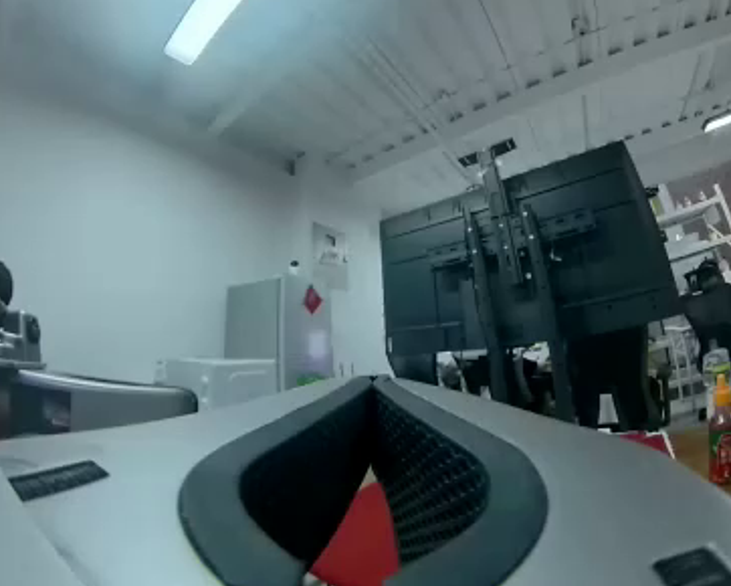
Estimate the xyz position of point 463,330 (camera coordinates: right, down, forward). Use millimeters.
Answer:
(412, 167, 1291)

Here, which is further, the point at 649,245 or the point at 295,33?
the point at 295,33

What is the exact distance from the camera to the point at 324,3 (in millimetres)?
1377

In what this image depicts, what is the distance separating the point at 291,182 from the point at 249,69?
1244 mm

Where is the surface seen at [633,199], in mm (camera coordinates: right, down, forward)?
(1035, -309, 918)

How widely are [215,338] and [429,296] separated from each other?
1.61m

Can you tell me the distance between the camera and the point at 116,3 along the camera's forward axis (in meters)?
1.08

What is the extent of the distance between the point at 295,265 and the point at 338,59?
5.257 feet

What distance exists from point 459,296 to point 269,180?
7.311 ft

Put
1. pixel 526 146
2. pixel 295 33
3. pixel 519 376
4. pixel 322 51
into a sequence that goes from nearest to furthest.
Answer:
pixel 295 33 < pixel 322 51 < pixel 519 376 < pixel 526 146

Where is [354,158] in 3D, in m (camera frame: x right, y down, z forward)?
(-0.130, -1.485, 3.191)

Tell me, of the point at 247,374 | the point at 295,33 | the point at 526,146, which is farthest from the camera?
the point at 526,146

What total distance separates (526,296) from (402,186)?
307.8 centimetres

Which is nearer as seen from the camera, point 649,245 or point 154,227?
point 649,245

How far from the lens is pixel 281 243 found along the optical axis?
108.49 inches

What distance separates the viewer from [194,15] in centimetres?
102.1

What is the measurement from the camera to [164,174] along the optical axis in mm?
1978

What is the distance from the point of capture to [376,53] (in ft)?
5.94

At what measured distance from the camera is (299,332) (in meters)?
2.01

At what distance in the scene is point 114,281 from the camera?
5.562 ft

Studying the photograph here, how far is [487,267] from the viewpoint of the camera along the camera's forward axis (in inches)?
47.51

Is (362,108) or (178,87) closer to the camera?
(178,87)

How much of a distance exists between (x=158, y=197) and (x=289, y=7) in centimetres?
162.3
